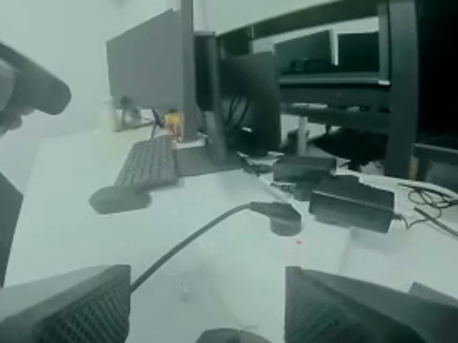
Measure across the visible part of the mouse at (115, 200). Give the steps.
True size ≈ 10.8 cm
Edge pixels: (89, 200), (150, 200)
Size in the image = 150 - 89 = 61 px
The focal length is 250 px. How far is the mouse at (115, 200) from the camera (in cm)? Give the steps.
Distance from the camera = focal length × true size / size in the image = 250 × 10.8 / 61 = 44.3 cm
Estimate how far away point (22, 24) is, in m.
1.43
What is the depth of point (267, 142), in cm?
63.9
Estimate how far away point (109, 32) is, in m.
1.76
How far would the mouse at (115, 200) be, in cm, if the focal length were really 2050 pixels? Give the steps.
Distance from the camera = focal length × true size / size in the image = 2050 × 10.8 / 61 = 363.0 cm
